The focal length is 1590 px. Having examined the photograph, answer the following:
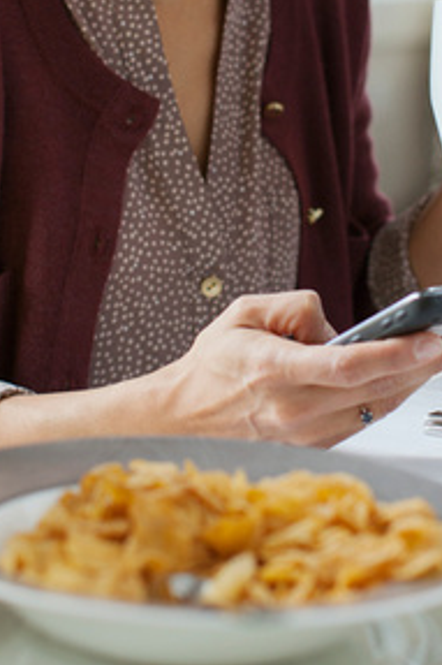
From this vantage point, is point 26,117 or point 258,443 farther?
point 26,117

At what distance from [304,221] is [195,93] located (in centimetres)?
19

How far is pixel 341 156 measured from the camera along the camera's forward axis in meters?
1.75

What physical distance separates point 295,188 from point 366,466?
903mm

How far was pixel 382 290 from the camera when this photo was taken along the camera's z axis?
67.0 inches

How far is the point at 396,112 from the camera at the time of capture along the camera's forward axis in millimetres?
4017

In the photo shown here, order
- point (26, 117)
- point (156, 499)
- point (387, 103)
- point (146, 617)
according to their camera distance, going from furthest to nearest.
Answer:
point (387, 103) > point (26, 117) > point (156, 499) > point (146, 617)

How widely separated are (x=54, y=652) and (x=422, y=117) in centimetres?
359

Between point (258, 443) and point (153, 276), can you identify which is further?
point (153, 276)

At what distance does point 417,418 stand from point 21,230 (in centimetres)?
48

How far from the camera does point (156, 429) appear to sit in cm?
110

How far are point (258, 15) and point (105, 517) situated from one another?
3.42ft

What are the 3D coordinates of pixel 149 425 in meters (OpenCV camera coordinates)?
(-0.05, 0.06, 1.11)

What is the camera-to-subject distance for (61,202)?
144 cm

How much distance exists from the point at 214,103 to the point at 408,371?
67cm

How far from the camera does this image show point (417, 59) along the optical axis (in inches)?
161

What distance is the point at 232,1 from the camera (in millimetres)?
1607

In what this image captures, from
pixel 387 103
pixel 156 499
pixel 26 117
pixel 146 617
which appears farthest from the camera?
pixel 387 103

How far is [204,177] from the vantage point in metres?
1.55

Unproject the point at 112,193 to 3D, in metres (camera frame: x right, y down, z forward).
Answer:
(-0.10, -0.13, 1.45)

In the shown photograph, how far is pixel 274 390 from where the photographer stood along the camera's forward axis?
1.01 m

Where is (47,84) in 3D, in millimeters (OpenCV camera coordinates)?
(-157, -223, 1422)

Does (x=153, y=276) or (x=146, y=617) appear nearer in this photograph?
(x=146, y=617)
